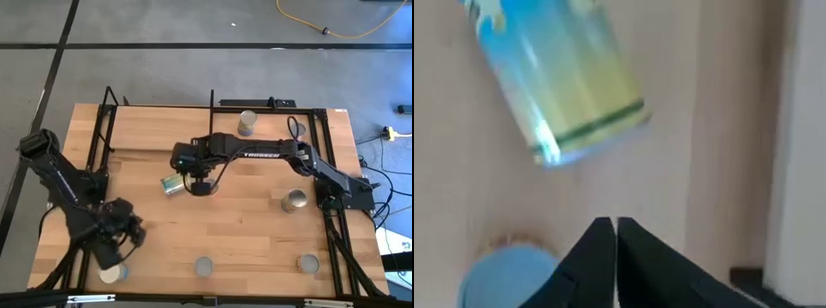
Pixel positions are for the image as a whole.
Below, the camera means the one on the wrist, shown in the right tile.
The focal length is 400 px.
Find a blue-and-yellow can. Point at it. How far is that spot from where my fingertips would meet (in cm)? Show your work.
Where the fingertips would meet: at (608, 234), depth ~ 10.9 cm
Blue-and-yellow can: at (551, 59), depth ~ 18.1 cm
Forward = object depth - fingertip depth = 18.1 - 10.9 = 7.2 cm
Right of the fingertips ~ -1.9 cm
Down from the fingertips ~ -6.7 cm
Total distance = sqrt(forward**2 + right**2 + down**2) = sqrt(7.2**2 + (-1.9)**2 + (-6.7)**2) = 10.0 cm
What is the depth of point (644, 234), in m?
0.089
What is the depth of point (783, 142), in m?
0.226
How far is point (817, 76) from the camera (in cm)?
22.3
